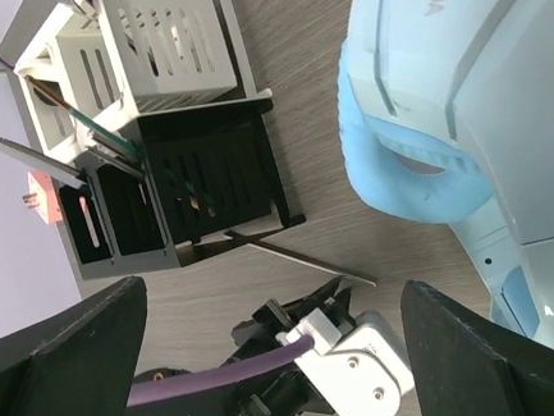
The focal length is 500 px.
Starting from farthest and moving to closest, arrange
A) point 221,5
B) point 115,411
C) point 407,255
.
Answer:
point 221,5
point 407,255
point 115,411

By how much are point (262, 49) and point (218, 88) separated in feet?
0.17

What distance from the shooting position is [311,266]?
0.44 meters

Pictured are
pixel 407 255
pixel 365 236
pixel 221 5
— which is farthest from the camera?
pixel 221 5

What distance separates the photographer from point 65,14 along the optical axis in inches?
14.62

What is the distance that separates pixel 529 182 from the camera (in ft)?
0.45

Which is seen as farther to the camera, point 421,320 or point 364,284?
point 364,284

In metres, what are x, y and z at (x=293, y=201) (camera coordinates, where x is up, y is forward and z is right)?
(0.005, 0.439, 0.015)

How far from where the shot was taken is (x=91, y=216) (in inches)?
19.12

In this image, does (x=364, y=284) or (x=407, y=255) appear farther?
(x=364, y=284)

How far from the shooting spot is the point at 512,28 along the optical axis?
141mm

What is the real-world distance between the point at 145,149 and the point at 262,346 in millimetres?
154

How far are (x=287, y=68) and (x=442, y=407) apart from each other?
0.34 m

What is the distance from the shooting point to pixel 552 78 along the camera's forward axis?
0.442ft

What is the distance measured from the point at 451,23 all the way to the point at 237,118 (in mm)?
283

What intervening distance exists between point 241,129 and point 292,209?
82 millimetres

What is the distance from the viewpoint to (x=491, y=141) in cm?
14.1

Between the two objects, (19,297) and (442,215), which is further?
(19,297)

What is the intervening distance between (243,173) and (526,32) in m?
0.29

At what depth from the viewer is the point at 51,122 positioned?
46.1 centimetres

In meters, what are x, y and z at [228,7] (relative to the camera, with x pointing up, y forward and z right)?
(0.171, 0.431, -0.041)

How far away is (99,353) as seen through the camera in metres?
0.11

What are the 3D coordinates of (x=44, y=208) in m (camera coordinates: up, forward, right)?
(0.000, 0.717, -0.333)
